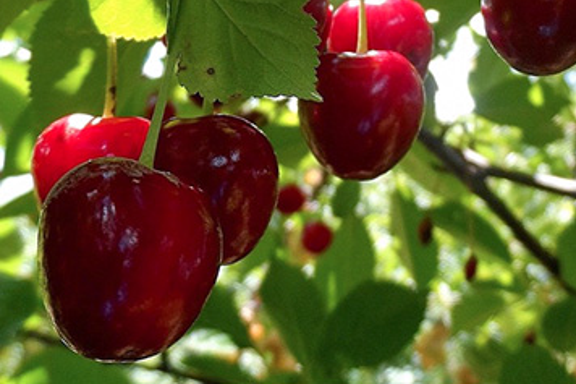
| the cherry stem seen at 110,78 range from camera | 0.295m. |
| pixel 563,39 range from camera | 0.274m. |
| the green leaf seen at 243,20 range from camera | 0.264m. |
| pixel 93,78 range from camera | 0.343m. |
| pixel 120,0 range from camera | 0.293m. |
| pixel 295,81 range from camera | 0.257m. |
